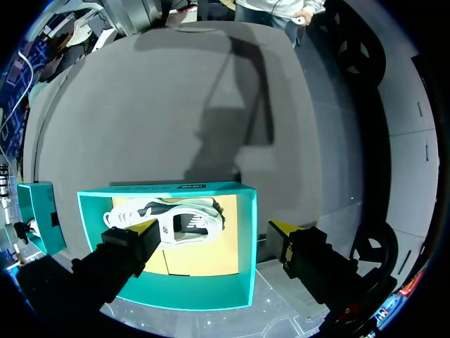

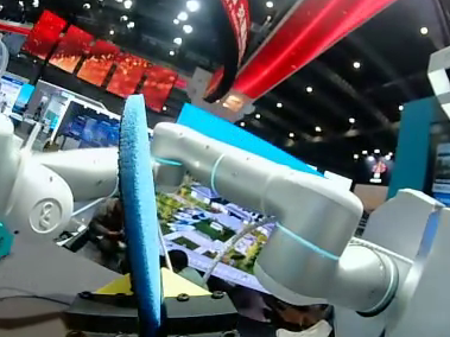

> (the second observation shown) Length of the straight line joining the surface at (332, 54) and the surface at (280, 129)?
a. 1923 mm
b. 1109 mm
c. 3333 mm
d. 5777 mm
c
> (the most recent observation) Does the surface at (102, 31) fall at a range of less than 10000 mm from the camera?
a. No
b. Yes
b
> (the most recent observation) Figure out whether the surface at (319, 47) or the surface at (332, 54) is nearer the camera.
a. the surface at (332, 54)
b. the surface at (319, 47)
b
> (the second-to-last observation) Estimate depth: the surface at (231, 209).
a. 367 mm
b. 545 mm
a
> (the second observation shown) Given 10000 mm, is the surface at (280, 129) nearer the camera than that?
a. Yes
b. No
a
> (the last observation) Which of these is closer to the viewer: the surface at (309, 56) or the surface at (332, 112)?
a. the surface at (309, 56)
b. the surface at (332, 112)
a
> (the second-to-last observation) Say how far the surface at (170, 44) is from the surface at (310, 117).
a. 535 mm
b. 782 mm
a
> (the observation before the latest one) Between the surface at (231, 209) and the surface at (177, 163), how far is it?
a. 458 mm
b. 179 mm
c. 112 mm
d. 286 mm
b
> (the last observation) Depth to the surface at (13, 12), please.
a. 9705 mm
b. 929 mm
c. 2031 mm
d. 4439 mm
d
